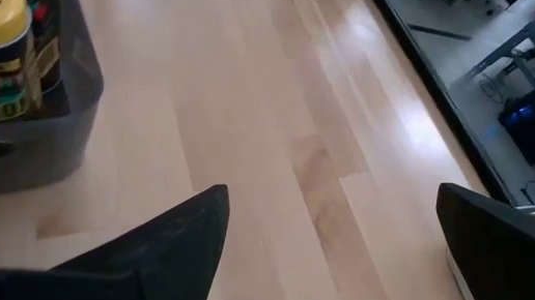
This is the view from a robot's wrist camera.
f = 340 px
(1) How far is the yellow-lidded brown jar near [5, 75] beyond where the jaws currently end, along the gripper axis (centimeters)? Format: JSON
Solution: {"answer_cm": 5.1}
